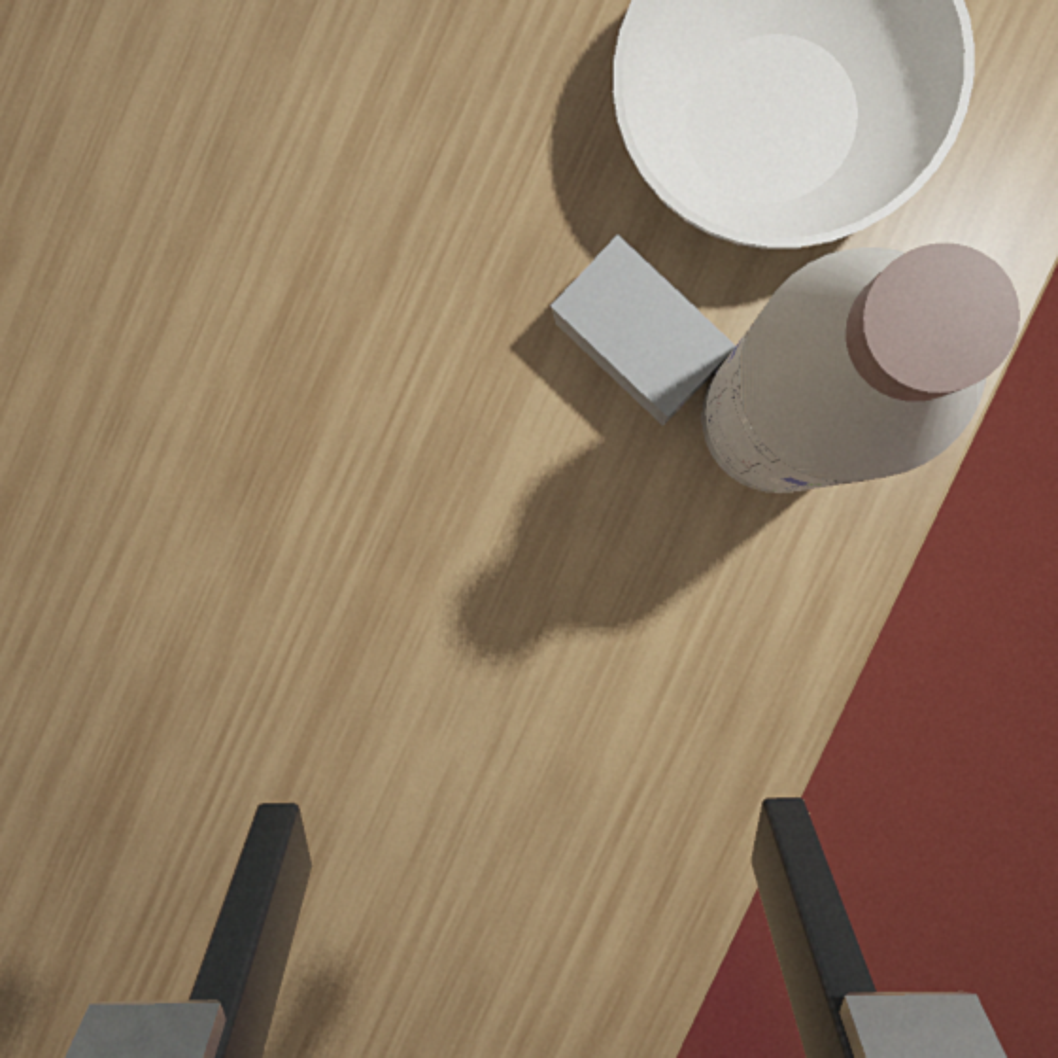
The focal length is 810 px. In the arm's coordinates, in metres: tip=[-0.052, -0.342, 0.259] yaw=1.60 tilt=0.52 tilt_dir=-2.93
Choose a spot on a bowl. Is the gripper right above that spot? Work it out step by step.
Bowl: at (790, 110)
Spot straight below the gripper: (575, 658)
Error right in the picture ≈ 0.086 m
Error up in the picture ≈ 0.214 m
Picture right, in the arm's axes = (cos(yaw), sin(yaw)) = (cos(1.60), sin(1.60)) = (-0.029, 1.000)
Picture up, in the arm's axes = (-sin(yaw), cos(yaw)) = (-1.000, -0.029)
Move = error right × picture right + error up × picture up = 0.086 × (-0.029, 1.000) + 0.214 × (-1.000, -0.029) = (-0.216, 0.080) m
Target = tip + move = (-0.052, -0.342) + (-0.216, 0.080) = (-0.268, -0.262) m
Length of the move = √((-0.216)² + 0.080²) = 0.230 m
Lined up (within 0.02 m)? 0.230 ≥ 0.02, so no
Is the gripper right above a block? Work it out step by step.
Block: at (641, 329)
Spot straight below the gripper: (575, 658)
Error right in the picture ≈ 0.028 m
Error up in the picture ≈ 0.125 m
Picture right, in the arm's axes = (cos(yaw), sin(yaw)) = (cos(1.60), sin(1.60)) = (-0.029, 1.000)
Picture up, in the arm's axes = (-sin(yaw), cos(yaw)) = (-1.000, -0.029)
Move = error right × picture right + error up × picture up = 0.028 × (-0.029, 1.000) + 0.125 × (-1.000, -0.029) = (-0.126, 0.024) m
Target = tip + move = (-0.052, -0.342) + (-0.126, 0.024) = (-0.178, -0.318) m
Length of the move = √((-0.126)² + 0.024²) = 0.128 m
Lined up (within 0.02 m)? 0.128 ≥ 0.02, so no
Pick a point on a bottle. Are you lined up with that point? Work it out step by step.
Bottle: at (860, 369)
Spot straight below the gripper: (575, 658)
Error right in the picture ≈ 0.070 m
Error up in the picture ≈ 0.088 m
Picture right, in the arm's axes = (cos(yaw), sin(yaw)) = (cos(1.60), sin(1.60)) = (-0.029, 1.000)
Picture up, in the arm's axes = (-sin(yaw), cos(yaw)) = (-1.000, -0.029)
Move = error right × picture right + error up × picture up = 0.070 × (-0.029, 1.000) + 0.088 × (-1.000, -0.029) = (-0.090, 0.067) m
Target = tip + move = (-0.052, -0.342) + (-0.090, 0.067) = (-0.142, -0.275) m
Length of the move = √((-0.090)² + 0.067²) = 0.112 m
Lined up (within 0.02 m)? 0.112 ≥ 0.02, so no
